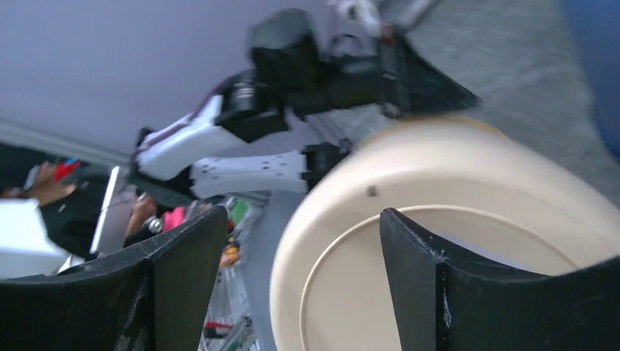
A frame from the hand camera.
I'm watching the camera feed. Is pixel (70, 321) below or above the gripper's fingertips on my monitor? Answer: In the image, pixel (70, 321) is below the gripper's fingertips.
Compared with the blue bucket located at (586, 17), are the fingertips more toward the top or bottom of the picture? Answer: The fingertips are closer to the bottom edge than the blue bucket located at (586, 17).
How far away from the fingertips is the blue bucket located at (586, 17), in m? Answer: Measured from the fingertips, the blue bucket located at (586, 17) is 0.224m away.
